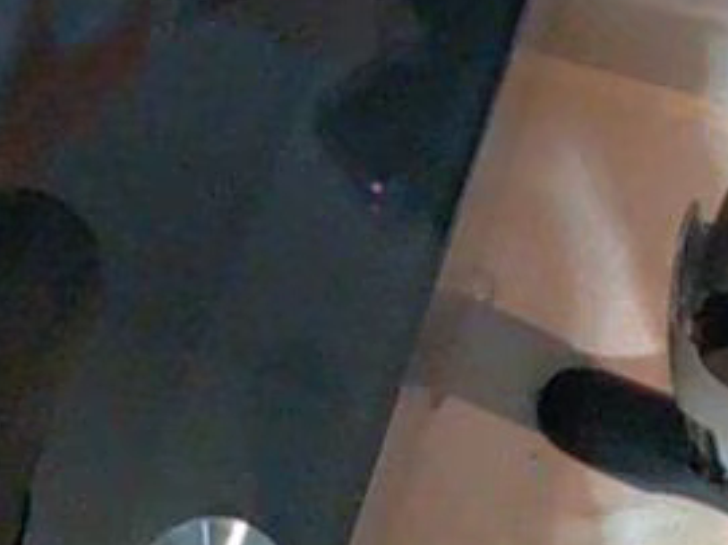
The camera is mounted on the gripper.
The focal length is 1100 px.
> Distance from camera to the spot at pixel column 200, row 514: does it exceed 30cm?
A) No
B) Yes
A
> So how far away from us is the spot at pixel column 490, row 452 in this picture?
A) 89.4cm
B) 155.1cm
A
> Need depth of the spot at pixel column 202, row 226 from the camera.
A) 13.2cm
B) 52.3cm
C) 33.1cm
D) 20.9cm
D
> How far from the camera would you say the spot at pixel column 323, row 81 is?
A) 5.8cm
B) 21.7cm
C) 11.2cm
D) 42.1cm
B
> Tell me the distance between the spot at pixel column 202, row 226 and the spot at pixel column 409, row 366.
A) 2.7cm
B) 4.7cm
B
> How far away does the spot at pixel column 409, row 366 sit from the point where this was shot?
A) 20.5cm
B) 40.5cm
A
> Check whether the spot at pixel column 329, row 253 lies at a greater depth than the spot at pixel column 592, row 224.
A) Yes
B) No
B
